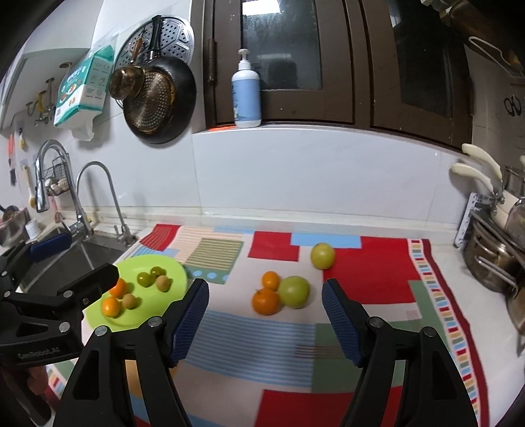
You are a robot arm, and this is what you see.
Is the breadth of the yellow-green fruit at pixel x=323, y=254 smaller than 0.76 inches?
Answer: No.
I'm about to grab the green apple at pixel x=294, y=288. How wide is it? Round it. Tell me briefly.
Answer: The green apple at pixel x=294, y=288: about 2 inches.
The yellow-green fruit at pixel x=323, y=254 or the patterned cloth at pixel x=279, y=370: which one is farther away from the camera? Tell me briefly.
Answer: The farther one is the yellow-green fruit.
